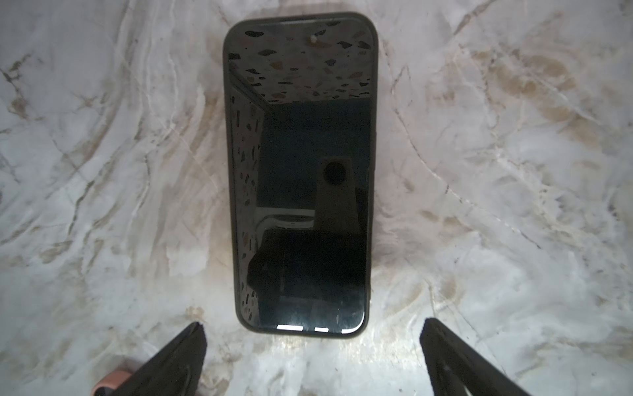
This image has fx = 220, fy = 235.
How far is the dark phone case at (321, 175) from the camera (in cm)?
11.3
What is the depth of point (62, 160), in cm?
13.4
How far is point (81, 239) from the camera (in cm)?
13.9
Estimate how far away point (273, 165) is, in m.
0.117
